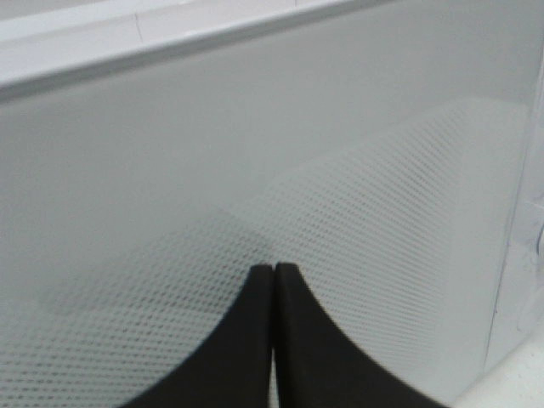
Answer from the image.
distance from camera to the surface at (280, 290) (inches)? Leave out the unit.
4
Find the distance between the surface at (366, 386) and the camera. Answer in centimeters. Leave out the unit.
6
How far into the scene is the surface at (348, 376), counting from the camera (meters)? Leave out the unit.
0.07
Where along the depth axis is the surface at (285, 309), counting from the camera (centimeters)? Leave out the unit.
9
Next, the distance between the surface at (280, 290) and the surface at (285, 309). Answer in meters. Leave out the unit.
0.01
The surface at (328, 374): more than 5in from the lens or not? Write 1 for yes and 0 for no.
0
